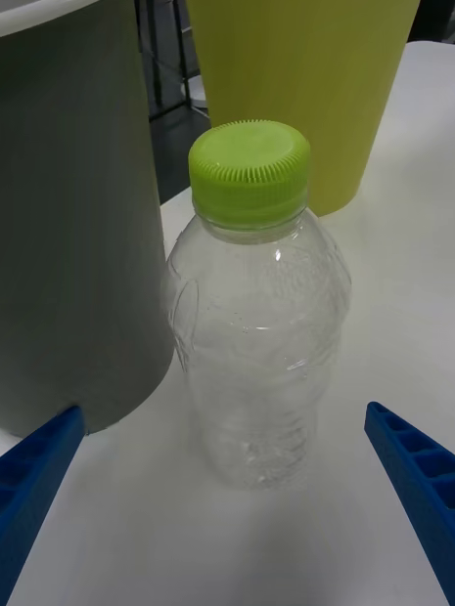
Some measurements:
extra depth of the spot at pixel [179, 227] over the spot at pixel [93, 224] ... 252 millimeters
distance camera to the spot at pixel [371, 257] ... 358 millimeters
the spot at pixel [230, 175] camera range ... 91 millimeters
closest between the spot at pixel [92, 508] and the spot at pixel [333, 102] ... the spot at pixel [92, 508]
